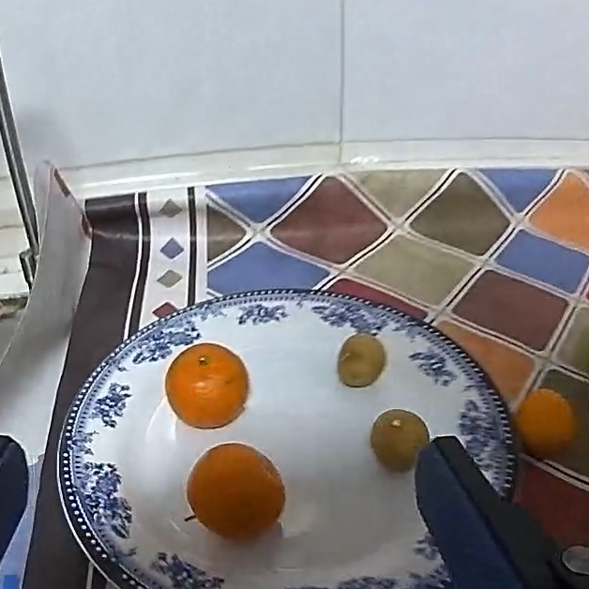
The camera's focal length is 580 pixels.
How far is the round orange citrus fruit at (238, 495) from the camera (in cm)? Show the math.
True span: about 4.0 cm
Edges: (200, 457), (270, 527)
Span in pixels = sqrt((270 - 200)^2 + (527 - 457)^2) = 99 px
Depth = focal length * true span / span in pixels = 580 * 4.0 / 99 = 23.4 cm
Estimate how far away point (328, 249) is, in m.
0.420
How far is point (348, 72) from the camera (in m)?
0.401
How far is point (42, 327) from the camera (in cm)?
32.3
